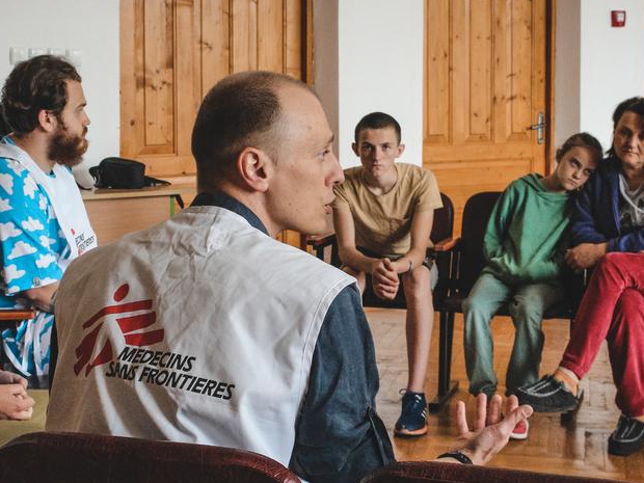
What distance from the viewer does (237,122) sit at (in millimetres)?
1623

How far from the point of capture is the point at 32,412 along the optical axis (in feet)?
7.91

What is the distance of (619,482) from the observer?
109 cm

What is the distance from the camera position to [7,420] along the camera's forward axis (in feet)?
7.47

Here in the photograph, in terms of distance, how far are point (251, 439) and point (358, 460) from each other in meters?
0.16

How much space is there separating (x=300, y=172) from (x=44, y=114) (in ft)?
4.81

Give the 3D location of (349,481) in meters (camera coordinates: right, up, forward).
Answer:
(0.04, -0.31, 1.44)

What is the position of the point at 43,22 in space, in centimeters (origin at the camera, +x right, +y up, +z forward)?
(-143, 113, 569)

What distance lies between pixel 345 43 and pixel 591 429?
3.37 m

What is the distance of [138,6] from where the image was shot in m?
6.20

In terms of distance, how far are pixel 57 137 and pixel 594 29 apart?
18.7 feet

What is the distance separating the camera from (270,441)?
139 cm

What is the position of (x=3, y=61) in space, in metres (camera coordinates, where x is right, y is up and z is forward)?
(-1.60, 0.91, 5.57)

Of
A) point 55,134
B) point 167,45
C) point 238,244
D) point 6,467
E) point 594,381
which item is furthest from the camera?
point 167,45

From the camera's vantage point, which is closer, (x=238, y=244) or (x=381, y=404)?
(x=238, y=244)

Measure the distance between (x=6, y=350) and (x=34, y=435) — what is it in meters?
1.69

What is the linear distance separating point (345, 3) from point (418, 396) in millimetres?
3354

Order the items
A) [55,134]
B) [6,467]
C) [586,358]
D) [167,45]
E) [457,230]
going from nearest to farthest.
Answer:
[6,467], [55,134], [586,358], [167,45], [457,230]

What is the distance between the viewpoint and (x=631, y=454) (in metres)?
3.73

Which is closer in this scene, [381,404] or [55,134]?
[55,134]

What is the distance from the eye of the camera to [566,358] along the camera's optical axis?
12.7 feet

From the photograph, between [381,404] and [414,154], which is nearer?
[381,404]

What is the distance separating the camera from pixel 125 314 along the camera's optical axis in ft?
4.77
